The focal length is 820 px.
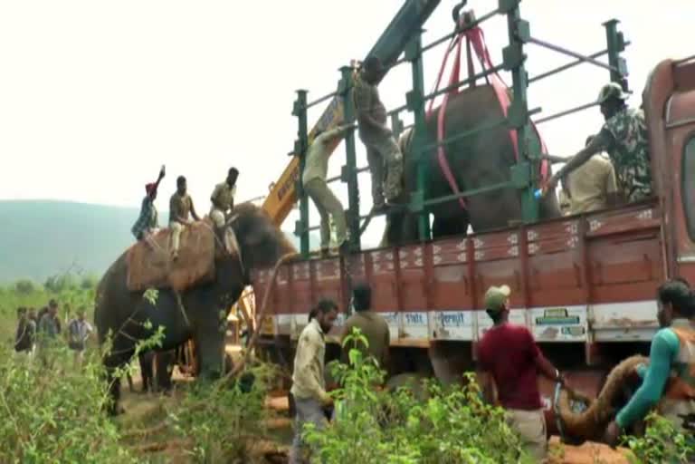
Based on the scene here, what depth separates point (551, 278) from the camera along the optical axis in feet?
18.6

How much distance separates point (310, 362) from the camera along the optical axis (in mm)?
5672

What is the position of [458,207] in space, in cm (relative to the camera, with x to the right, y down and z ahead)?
(121, -26, 900)

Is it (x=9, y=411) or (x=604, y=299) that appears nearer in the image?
(x=9, y=411)

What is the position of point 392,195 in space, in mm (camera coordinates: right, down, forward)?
(462, -378, 8492)

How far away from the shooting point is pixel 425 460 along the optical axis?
3.96 m

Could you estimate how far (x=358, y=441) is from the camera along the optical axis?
12.3 feet

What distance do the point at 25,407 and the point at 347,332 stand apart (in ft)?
7.85

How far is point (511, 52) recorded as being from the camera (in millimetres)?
6898

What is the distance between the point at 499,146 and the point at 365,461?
536 centimetres

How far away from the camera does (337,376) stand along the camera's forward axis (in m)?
4.38

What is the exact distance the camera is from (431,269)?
6820mm

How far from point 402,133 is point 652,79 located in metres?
4.75

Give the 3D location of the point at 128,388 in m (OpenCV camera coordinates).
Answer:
(-3.59, 2.57, 13.53)

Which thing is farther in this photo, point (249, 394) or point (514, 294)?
point (249, 394)

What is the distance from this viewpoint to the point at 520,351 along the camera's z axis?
4777mm

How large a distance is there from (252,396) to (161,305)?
4074 millimetres

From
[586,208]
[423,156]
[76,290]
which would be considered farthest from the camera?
[423,156]

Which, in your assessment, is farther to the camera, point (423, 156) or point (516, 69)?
point (423, 156)

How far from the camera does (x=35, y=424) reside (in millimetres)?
4074

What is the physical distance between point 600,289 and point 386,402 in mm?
1666

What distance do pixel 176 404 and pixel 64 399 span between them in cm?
298

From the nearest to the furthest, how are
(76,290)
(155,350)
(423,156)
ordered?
(76,290) < (423,156) < (155,350)
